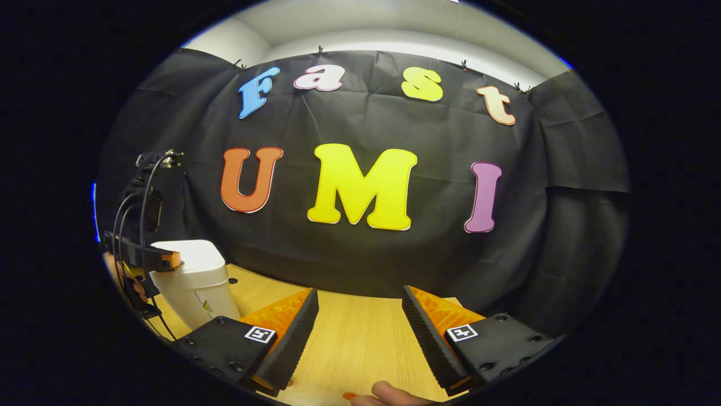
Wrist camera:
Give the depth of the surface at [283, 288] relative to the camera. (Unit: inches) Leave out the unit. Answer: 23
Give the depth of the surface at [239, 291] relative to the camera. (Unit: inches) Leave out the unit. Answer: 19
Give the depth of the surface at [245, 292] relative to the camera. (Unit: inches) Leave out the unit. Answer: 19
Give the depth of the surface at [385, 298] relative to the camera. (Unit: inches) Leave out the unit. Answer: 24
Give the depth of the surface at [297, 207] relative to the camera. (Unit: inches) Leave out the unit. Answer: 23
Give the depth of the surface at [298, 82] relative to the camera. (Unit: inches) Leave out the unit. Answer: 25
